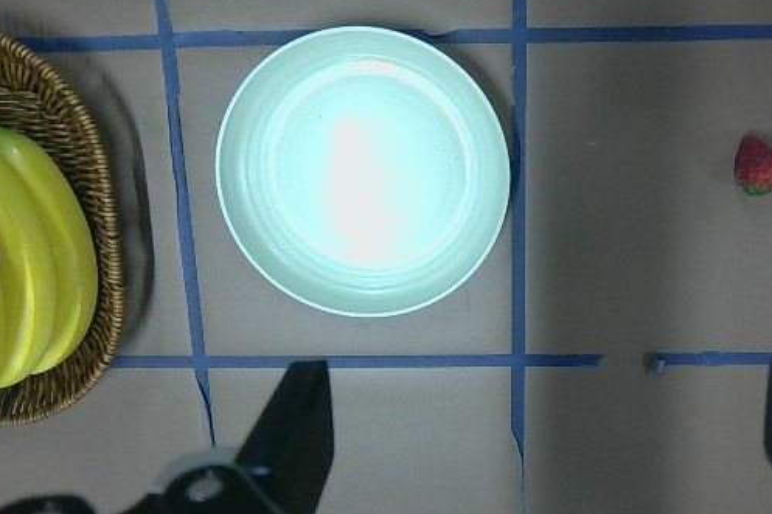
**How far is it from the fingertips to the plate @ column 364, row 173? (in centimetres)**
approximately 36.0 cm

